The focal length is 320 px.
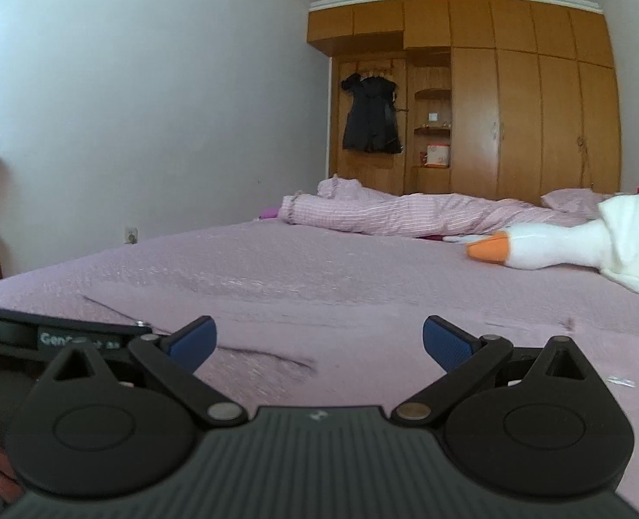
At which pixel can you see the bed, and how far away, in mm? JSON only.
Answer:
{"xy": [272, 251], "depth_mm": 821}

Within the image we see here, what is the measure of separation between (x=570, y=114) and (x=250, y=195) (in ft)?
9.727

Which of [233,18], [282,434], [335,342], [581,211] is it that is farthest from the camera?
[233,18]

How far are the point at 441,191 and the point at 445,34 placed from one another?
1.535 metres

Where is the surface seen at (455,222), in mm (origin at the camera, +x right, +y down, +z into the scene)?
(461, -123, 1021)

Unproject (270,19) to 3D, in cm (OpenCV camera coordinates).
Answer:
(-46.5, -223.7, 239.2)

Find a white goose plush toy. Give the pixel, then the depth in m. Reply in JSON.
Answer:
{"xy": [575, 242], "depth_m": 0.682}

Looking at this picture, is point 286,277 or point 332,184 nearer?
point 286,277

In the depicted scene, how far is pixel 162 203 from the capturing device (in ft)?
6.535

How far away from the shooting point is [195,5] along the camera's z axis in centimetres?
168.6

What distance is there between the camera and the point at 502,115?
7.379ft

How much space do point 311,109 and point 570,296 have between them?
330.9cm

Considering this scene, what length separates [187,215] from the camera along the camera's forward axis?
2200mm

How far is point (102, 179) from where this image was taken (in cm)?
154.8

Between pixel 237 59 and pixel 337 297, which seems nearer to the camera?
pixel 337 297

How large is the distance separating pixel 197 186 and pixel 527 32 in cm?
315.5

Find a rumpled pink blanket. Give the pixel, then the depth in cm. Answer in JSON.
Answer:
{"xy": [402, 212], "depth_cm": 105.6}

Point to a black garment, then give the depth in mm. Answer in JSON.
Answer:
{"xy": [372, 115], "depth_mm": 3124}

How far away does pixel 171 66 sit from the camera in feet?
5.694

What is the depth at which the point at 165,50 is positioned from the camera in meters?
1.649

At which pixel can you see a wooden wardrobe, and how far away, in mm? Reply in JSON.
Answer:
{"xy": [532, 104], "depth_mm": 2090}

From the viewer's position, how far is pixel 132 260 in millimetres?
680
